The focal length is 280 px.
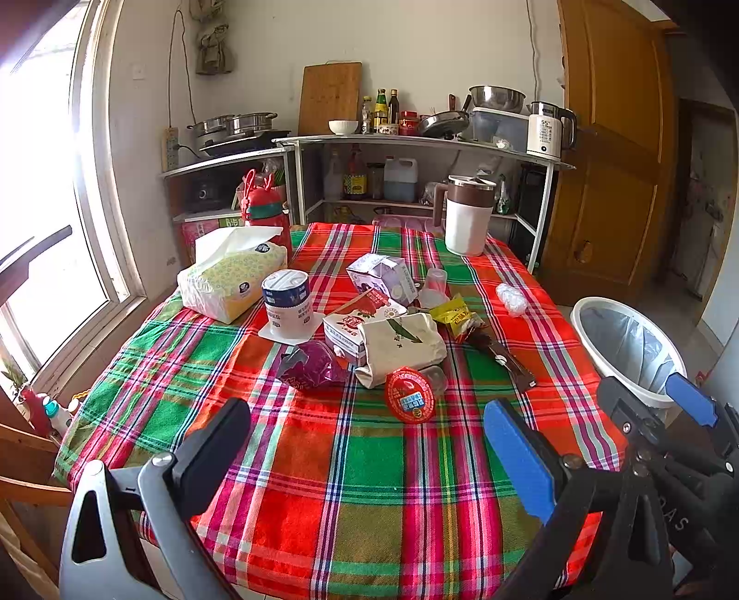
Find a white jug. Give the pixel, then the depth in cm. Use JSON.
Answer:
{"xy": [467, 217], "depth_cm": 43.6}

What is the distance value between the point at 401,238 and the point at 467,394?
1.188ft

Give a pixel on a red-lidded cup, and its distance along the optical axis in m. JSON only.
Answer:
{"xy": [410, 395], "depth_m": 0.206}

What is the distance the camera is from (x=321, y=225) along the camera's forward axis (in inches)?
21.85

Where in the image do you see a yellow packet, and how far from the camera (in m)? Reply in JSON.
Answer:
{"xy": [455, 316], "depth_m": 0.287}

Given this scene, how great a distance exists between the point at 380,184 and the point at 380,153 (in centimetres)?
16.9

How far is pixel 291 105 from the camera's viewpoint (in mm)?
1173

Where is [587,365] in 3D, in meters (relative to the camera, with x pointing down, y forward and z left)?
(0.055, 0.251, -0.255)

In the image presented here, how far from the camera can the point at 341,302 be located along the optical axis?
35.5 centimetres

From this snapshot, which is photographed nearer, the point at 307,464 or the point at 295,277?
the point at 307,464

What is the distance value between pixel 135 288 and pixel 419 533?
1501 millimetres

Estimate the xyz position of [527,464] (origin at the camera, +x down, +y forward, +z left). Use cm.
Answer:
(4.5, 6.9, -5.0)

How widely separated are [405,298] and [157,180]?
4.574 ft

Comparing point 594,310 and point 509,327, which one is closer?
point 509,327

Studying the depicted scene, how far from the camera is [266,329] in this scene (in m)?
0.309

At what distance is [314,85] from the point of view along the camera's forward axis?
1075mm

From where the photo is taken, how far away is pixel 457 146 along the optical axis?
884 mm

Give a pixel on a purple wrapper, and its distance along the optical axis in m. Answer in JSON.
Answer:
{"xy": [312, 367], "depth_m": 0.213}

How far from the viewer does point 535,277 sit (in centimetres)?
113.3

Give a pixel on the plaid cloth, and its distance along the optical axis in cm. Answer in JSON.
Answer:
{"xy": [370, 462], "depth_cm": 18.6}

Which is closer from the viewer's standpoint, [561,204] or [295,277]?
[295,277]

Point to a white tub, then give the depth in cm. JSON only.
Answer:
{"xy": [287, 300], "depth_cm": 27.2}

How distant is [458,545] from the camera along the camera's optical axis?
0.130 m
